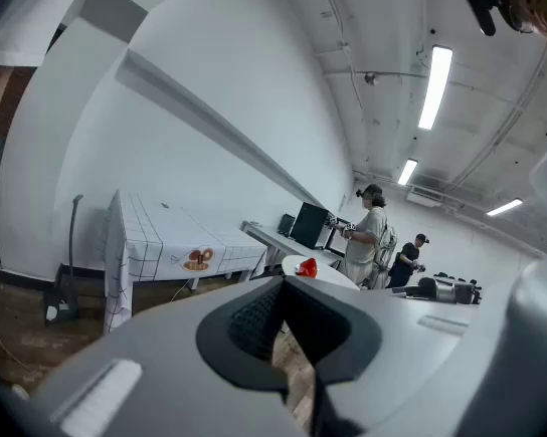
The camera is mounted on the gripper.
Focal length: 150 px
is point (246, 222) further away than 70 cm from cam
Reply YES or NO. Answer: YES.
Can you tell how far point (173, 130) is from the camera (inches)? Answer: 31.5 in.
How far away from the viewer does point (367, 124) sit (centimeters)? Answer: 231.0 cm.
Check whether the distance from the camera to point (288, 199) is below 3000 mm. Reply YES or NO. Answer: YES.
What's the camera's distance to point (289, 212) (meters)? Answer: 2.295 m.
